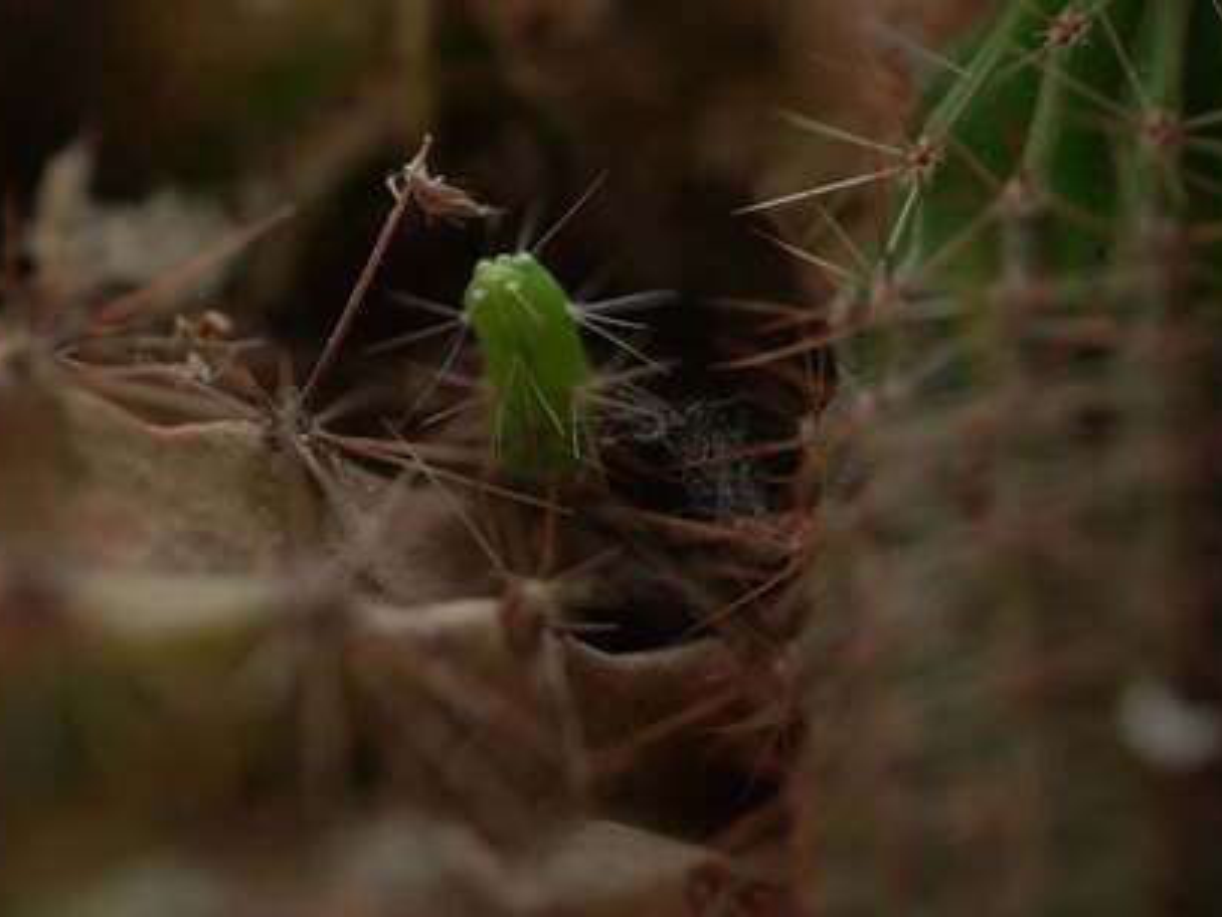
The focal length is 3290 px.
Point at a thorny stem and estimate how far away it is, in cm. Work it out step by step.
Position in the image: (366, 272)
Opposite edges: (303, 405), (429, 137)
Size in the image = √((429 - 303)² + (405 - 137)²) = 296 px
Actual size ≈ 2.6 cm
Depth = focal length · actual size / size in the image = 3290 · 2.6 / 296 = 28.9 cm
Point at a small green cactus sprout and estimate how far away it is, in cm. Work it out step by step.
Position in the image: (529, 366)
Opposite edges: (508, 254), (553, 478)
Size in the image = √((553 - 508)² + (478 - 254)²) = 228 px
Actual size ≈ 2.0 cm
Depth = focal length · actual size / size in the image = 3290 · 2.0 / 228 = 28.9 cm
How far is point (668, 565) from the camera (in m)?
0.297
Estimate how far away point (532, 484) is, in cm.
29.3
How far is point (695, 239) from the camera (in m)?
0.381
